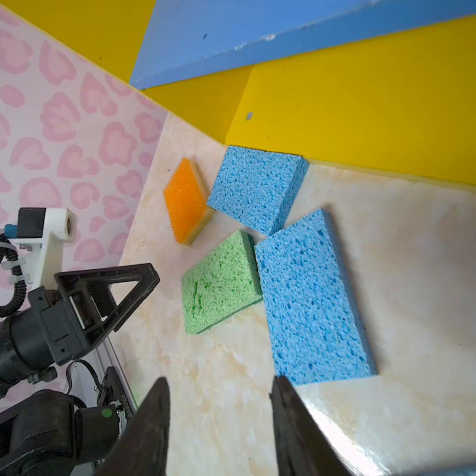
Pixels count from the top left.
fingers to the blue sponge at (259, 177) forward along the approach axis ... 22 cm
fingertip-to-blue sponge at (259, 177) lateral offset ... right 5 cm
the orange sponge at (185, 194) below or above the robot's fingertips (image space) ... above
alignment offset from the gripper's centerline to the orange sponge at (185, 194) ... left 4 cm, down 3 cm
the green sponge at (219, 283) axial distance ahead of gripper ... 18 cm
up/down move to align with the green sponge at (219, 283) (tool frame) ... down 8 cm
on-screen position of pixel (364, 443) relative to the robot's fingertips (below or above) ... below
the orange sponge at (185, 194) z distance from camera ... 39 cm
